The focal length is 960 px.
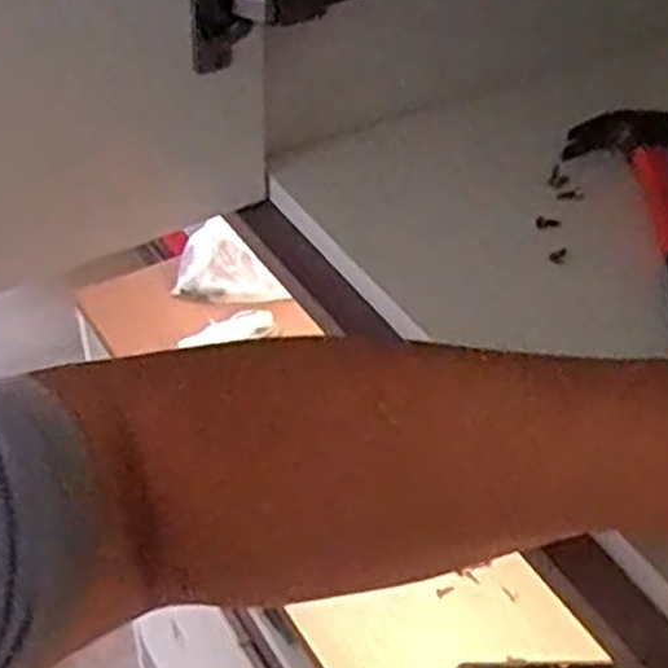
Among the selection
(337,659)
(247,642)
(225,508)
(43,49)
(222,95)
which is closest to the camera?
(225,508)

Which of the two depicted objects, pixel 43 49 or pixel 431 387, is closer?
pixel 431 387

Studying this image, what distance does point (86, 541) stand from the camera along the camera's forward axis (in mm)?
343

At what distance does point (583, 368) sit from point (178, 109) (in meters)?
0.28

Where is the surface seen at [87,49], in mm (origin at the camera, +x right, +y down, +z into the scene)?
(-117, -135, 458)

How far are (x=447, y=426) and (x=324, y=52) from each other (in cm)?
28.0

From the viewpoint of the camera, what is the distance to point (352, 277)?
58.7 centimetres

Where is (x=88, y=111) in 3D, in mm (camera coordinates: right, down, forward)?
(-126, -114, 497)

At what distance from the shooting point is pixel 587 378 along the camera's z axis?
365 millimetres

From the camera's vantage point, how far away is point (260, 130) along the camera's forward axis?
22.44 inches

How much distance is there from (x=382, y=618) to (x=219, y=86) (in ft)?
1.60

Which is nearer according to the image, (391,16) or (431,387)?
(431,387)

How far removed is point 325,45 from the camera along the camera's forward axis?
55.7 centimetres

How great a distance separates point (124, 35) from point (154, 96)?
52mm

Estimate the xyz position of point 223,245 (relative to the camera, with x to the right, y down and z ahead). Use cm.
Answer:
(-12.5, -10.1, 109.5)

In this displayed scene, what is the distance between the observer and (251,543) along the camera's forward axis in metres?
0.36

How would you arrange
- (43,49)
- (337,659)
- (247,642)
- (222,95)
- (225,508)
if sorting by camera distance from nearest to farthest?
(225,508) < (43,49) < (222,95) < (337,659) < (247,642)

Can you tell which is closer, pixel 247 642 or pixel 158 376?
pixel 158 376

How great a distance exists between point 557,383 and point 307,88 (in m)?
0.28

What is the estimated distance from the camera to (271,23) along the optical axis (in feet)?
1.72

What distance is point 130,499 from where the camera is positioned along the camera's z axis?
344mm

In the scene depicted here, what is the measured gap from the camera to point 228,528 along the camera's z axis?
360 mm

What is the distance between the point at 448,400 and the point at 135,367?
12.1 cm
